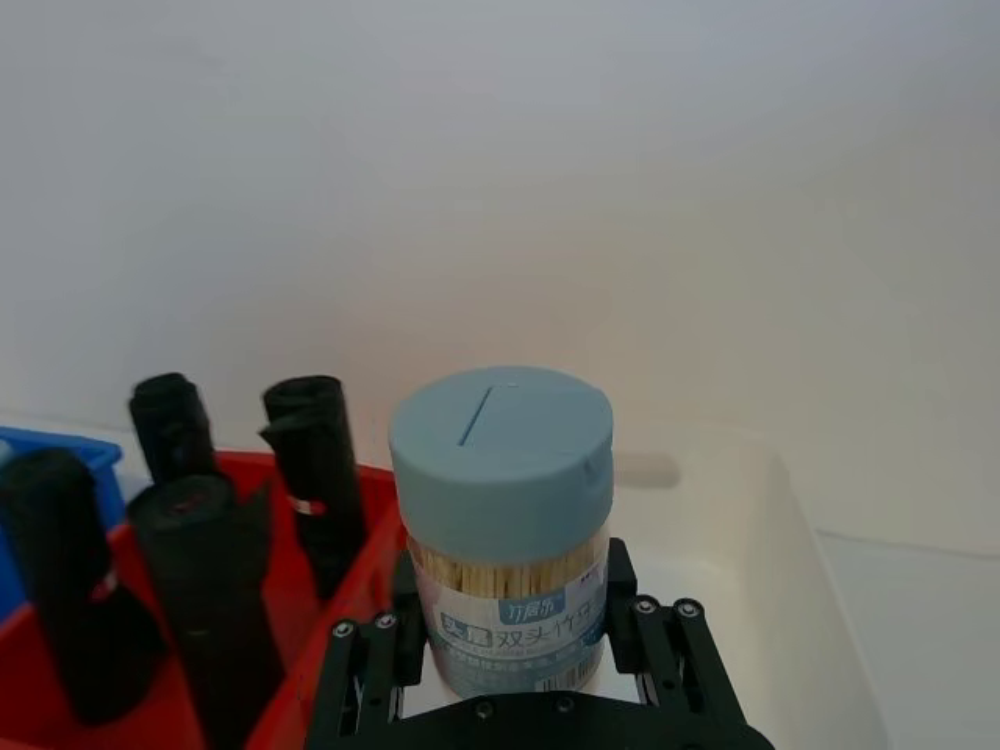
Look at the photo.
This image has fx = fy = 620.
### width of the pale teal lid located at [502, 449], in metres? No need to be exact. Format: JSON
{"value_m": 0.04}

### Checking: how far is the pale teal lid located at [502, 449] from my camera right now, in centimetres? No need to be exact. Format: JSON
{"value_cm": 11}

